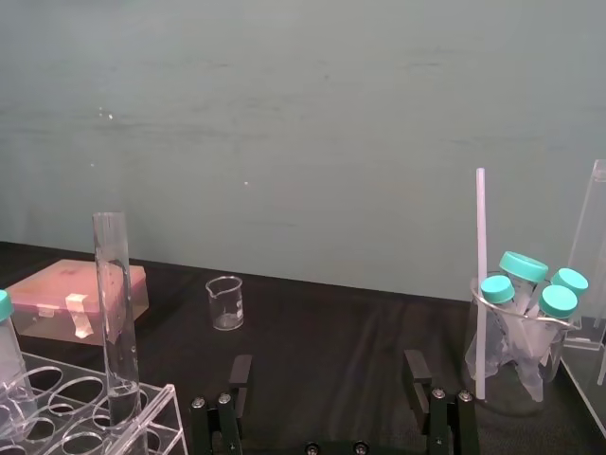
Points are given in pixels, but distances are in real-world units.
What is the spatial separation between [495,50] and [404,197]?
0.280 m

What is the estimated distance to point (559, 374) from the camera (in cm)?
33.9

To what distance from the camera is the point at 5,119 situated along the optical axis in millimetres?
925

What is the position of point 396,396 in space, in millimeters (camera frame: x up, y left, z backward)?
(-142, -78, -324)

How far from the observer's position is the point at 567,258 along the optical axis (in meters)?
0.672

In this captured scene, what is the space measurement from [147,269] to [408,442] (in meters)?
0.433

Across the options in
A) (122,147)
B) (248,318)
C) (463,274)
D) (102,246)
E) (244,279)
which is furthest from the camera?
(122,147)

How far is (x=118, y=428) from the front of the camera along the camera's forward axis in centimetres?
22.5

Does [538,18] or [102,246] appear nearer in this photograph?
[102,246]

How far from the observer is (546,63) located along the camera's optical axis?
1.898 ft

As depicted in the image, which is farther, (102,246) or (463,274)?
(463,274)

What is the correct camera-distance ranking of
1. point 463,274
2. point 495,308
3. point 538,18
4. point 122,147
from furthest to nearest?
point 122,147 > point 463,274 > point 538,18 > point 495,308

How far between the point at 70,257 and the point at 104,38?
0.480 meters

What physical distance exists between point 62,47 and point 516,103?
0.923 m

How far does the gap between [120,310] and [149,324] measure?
0.752ft

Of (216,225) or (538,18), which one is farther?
(216,225)

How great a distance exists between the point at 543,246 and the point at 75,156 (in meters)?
1.048

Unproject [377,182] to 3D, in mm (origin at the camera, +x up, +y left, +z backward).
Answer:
(98, -136, -720)

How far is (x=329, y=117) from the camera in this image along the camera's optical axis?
701mm

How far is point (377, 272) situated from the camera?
2.592ft

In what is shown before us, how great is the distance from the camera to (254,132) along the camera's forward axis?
754mm

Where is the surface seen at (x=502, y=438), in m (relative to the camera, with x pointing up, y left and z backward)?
(-0.156, -0.149, -0.282)

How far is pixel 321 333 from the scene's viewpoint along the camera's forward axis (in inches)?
16.06
